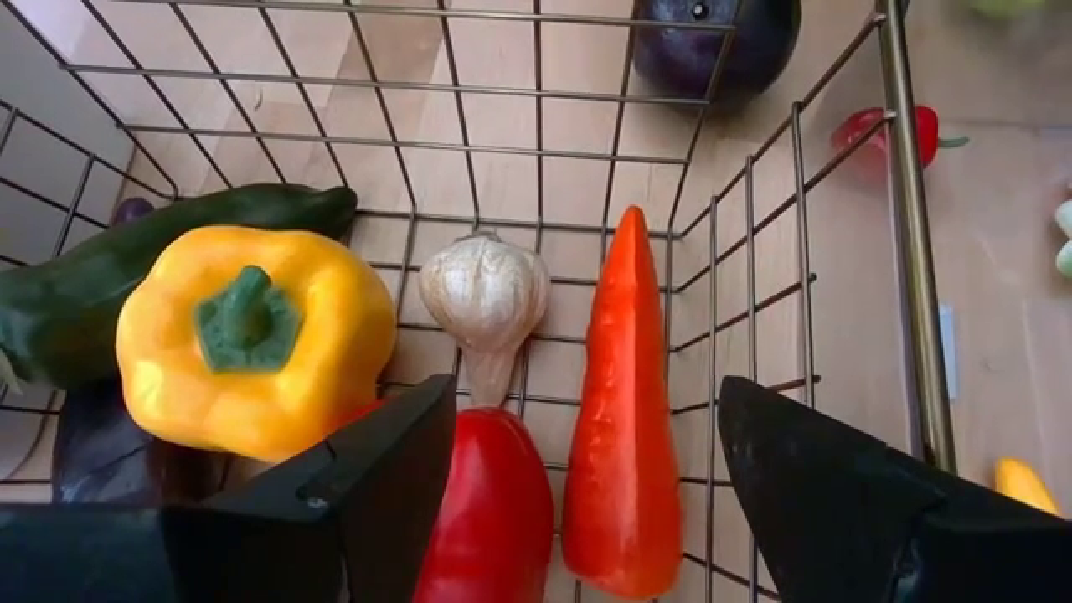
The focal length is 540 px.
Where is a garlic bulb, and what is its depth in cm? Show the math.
Location: (483, 288)
Edges: (450, 336), (549, 289)
Size in the image = sqrt((549 - 450)**2 + (336 - 289)**2) = 110 px
True size ~ 4.0 cm
Distance = focal length * true size / size in the image = 540 * 4.0 / 110 = 19.6 cm
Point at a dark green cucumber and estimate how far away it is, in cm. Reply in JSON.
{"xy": [116, 275], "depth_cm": 17.4}
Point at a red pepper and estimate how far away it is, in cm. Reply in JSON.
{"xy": [488, 513], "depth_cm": 14.5}
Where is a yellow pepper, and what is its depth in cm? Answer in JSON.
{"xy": [252, 335], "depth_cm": 15.4}
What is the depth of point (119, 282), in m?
0.174
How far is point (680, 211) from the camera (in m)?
0.246
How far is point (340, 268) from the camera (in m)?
0.170
